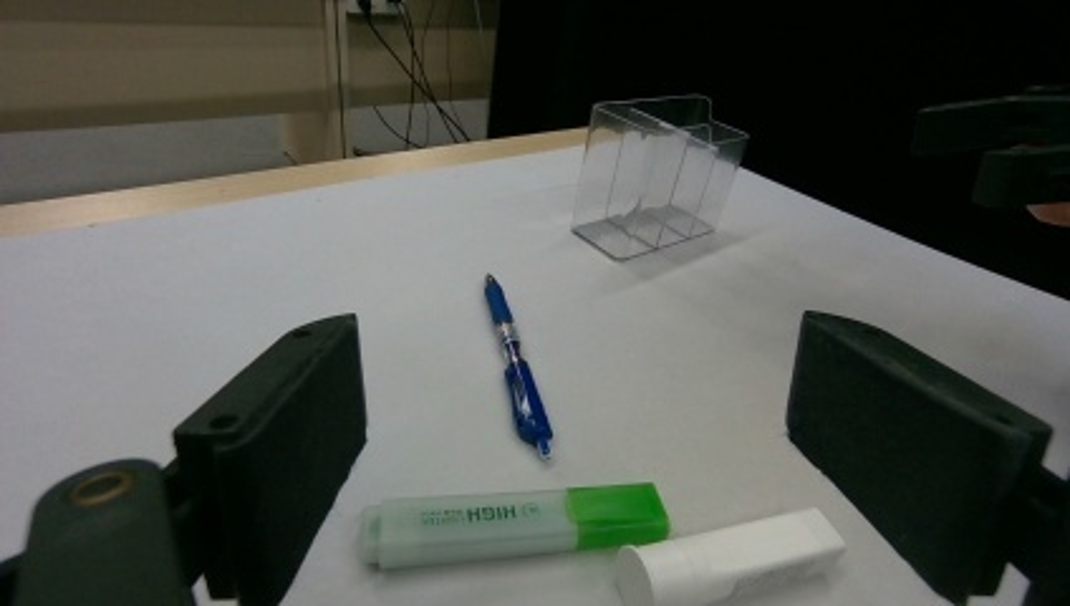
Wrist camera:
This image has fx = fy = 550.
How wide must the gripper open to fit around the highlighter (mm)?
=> 23
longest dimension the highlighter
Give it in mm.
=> 119
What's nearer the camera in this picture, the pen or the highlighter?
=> highlighter
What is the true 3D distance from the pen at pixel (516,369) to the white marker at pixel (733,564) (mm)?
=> 136
